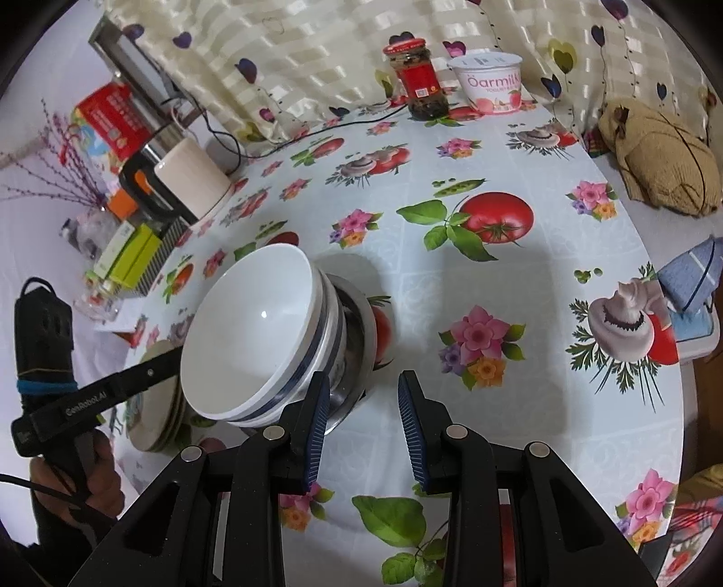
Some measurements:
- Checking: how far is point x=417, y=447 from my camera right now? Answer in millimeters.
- 81mm.
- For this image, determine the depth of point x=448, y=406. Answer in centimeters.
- 15.9cm.
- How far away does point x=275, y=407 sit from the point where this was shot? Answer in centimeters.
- 12.7cm.
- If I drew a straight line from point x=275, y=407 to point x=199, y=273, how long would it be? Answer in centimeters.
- 36.7cm.
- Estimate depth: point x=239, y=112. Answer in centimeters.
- 47.0cm.
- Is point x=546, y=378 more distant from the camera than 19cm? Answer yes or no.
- No.
